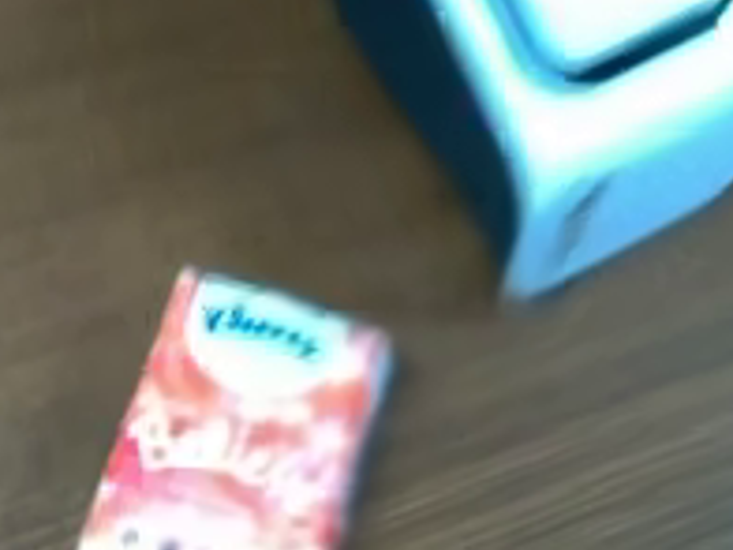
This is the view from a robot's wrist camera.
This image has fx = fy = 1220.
Quick one: depth of the spot at (x=65, y=39) (millimetres)? -> 333
In this picture, how far from the camera is the spot at (x=360, y=271) (millimetres)? -> 318
Taking 420 millimeters as the threshold, is the spot at (x=274, y=439) beyond it from the camera? Reply YES or NO. -> NO
Distance from camera to the spot at (x=233, y=353): does it exceed 660 millimeters? Reply YES or NO. -> NO
Work out how far the spot at (x=360, y=271) is from the spot at (x=233, y=353). Answer in millimetres. -> 56
